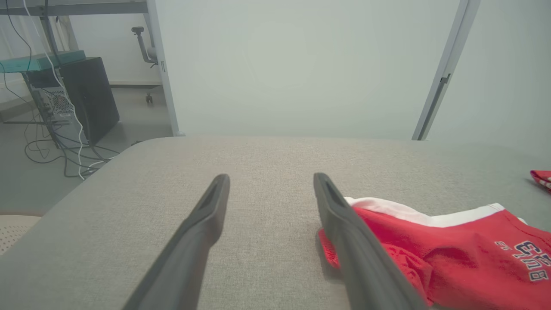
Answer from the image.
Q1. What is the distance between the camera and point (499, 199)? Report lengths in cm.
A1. 32.3

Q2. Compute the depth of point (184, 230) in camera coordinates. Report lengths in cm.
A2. 7.1

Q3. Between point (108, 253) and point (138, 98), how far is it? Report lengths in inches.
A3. 102.0

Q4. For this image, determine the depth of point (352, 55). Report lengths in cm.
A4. 69.8

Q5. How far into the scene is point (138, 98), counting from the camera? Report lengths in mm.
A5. 2297

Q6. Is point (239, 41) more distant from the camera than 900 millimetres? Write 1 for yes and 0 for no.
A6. 0

